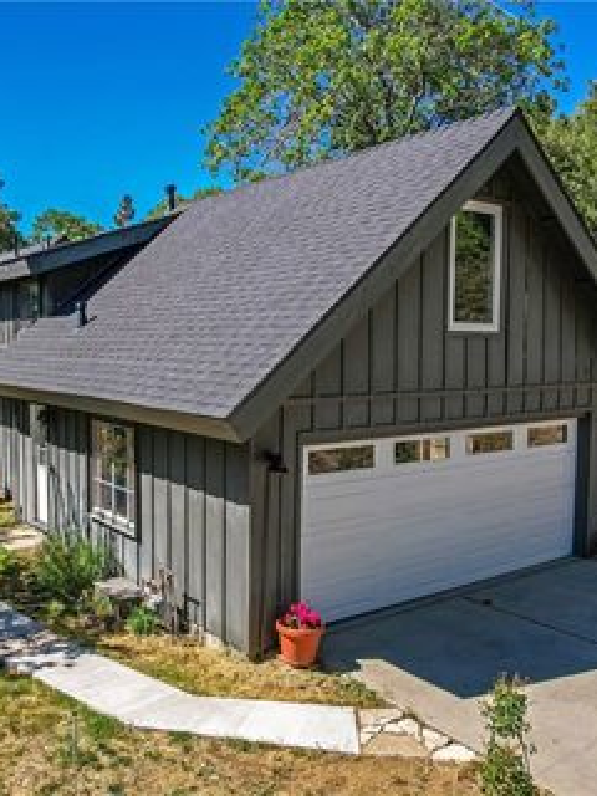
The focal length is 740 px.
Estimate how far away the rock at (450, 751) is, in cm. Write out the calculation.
Opposite edges: (432, 752), (476, 757)
Actual size ~ 34.1 cm
Apparent size = sqrt((476 - 432)**2 + (757 - 752)**2) = 44 px
Distance = focal length * actual size / apparent size = 740 * 34.1 / 44 = 573.5 cm
